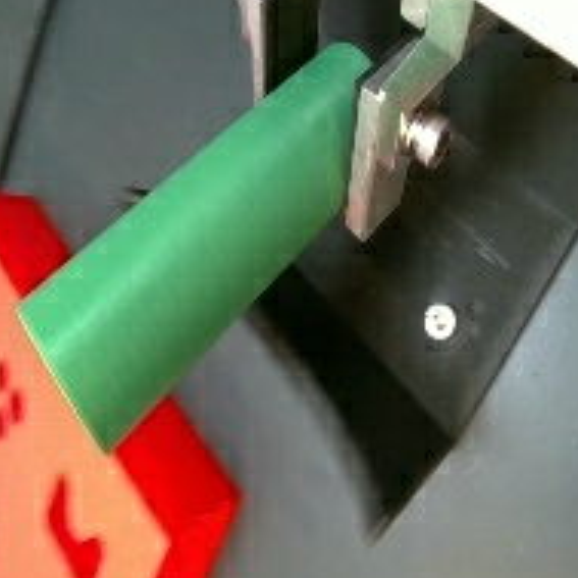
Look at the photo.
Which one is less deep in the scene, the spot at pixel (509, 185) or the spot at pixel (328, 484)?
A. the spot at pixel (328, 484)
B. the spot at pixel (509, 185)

B. the spot at pixel (509, 185)

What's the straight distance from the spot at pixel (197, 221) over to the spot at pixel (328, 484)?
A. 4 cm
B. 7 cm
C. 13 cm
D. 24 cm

C. 13 cm

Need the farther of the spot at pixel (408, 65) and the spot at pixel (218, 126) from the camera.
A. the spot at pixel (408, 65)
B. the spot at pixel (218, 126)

B. the spot at pixel (218, 126)

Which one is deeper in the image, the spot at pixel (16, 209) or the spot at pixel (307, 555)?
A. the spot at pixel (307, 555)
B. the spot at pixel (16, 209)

B. the spot at pixel (16, 209)

